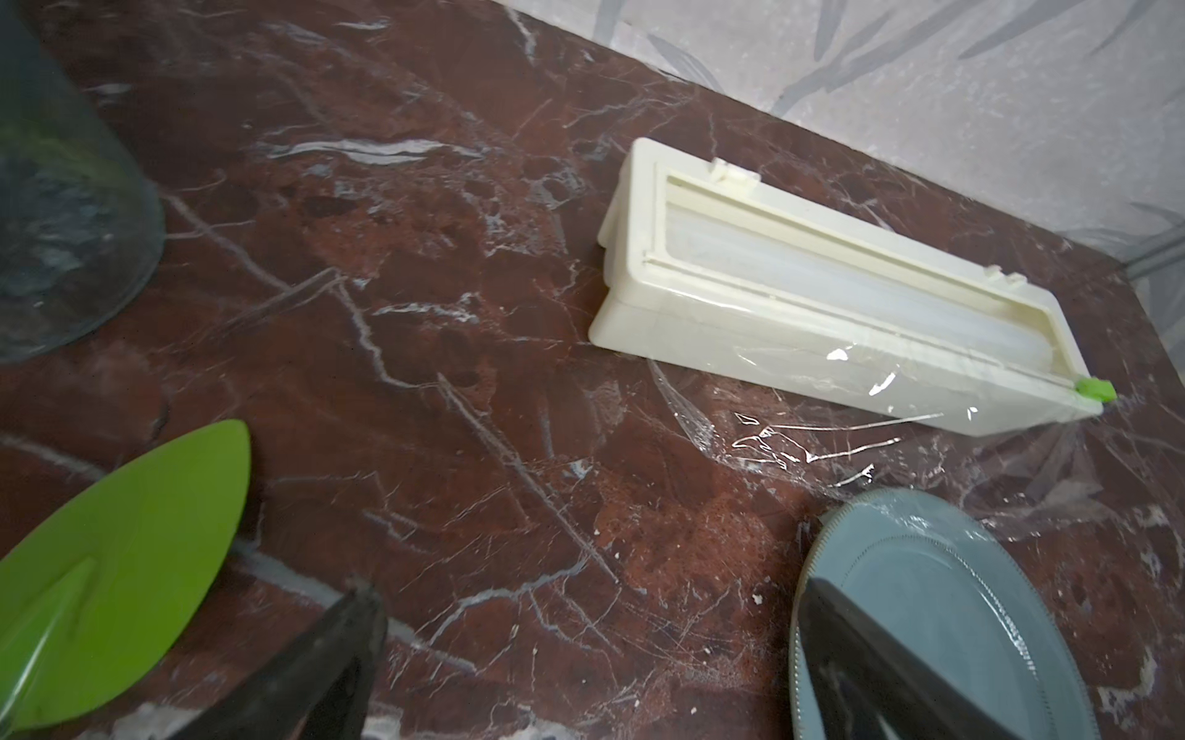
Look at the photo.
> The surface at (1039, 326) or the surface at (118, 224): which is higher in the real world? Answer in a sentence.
It's the surface at (1039, 326).
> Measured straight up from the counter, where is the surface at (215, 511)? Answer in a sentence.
It's 17 mm up.
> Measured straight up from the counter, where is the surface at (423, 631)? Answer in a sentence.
Its height is 0 mm.
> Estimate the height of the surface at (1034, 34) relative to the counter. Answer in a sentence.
Its height is 122 mm.
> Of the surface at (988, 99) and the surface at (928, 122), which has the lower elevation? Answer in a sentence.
It's the surface at (928, 122).
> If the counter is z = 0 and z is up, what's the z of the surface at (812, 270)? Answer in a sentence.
Its height is 71 mm.
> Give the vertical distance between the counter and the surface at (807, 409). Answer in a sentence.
It's 0 mm up.
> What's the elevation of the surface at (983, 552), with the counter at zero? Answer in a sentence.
Its height is 16 mm.
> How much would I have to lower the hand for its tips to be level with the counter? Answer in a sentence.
The drop is 123 mm.
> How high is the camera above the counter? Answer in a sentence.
The camera is at 226 mm.
